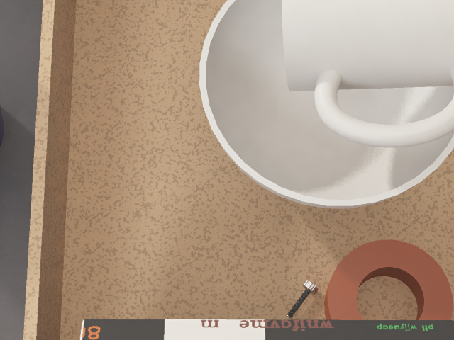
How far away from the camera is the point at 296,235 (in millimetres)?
571

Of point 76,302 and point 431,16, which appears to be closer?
point 431,16

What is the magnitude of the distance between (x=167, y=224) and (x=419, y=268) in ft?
0.41

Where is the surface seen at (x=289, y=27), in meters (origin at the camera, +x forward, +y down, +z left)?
(0.498, -0.062, -0.027)

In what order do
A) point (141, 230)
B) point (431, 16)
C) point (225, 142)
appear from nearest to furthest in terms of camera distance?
point (431, 16) < point (225, 142) < point (141, 230)

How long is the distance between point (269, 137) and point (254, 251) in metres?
0.06

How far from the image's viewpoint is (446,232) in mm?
572

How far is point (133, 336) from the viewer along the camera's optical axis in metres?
0.47

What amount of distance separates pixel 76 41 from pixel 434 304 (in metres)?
0.23

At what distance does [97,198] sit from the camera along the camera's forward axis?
0.58 meters

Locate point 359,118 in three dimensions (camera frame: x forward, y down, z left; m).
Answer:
(0.586, -0.026, -0.068)

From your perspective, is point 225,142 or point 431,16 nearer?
point 431,16

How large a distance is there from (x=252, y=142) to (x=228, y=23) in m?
0.06

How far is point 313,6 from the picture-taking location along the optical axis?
495 millimetres

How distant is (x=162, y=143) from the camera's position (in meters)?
0.59

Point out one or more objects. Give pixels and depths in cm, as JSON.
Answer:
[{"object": "bolt", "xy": [308, 290], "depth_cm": 55.7}]

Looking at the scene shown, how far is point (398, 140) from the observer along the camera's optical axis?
0.49 m

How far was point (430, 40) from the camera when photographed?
0.49m
